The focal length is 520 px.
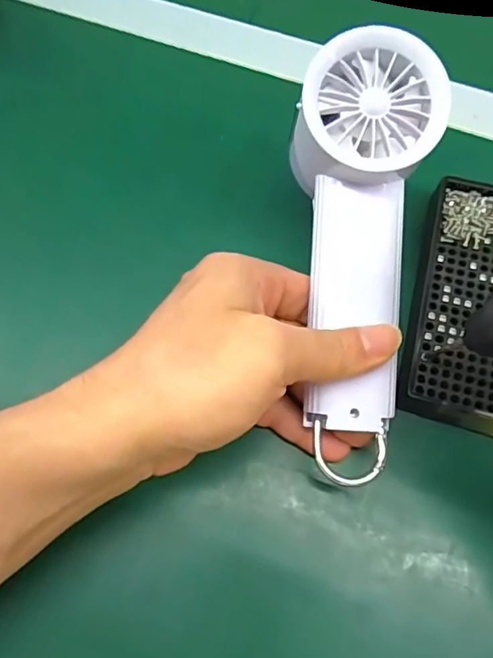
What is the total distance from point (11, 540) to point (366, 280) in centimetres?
18.0

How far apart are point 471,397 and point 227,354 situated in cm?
14.5

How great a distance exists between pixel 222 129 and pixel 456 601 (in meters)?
0.303

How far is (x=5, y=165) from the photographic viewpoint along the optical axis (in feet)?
1.053

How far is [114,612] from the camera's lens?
240mm

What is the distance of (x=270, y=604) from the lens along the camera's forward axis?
0.789 ft

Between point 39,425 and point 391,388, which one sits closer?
point 39,425

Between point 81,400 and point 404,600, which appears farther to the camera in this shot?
point 404,600

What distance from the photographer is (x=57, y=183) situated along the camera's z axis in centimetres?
32.3

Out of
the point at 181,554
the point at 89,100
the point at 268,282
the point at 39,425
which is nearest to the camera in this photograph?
the point at 39,425

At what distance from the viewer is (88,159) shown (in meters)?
0.329

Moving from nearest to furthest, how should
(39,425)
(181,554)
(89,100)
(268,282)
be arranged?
(39,425), (268,282), (181,554), (89,100)

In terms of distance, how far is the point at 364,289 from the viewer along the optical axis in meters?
0.232

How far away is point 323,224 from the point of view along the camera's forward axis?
0.779ft

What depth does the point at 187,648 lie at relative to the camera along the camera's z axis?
0.773 feet

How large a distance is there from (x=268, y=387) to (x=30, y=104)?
27.5 cm

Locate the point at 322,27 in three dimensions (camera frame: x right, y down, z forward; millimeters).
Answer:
(173, -684, 1173)

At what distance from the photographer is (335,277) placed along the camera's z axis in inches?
9.24

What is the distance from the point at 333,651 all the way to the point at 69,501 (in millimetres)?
138

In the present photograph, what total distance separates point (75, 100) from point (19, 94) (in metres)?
0.037

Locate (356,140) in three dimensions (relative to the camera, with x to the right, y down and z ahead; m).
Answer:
(0.048, -0.082, 0.224)

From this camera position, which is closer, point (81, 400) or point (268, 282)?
point (81, 400)

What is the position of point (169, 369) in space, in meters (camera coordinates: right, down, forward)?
(-0.028, 0.015, 0.187)
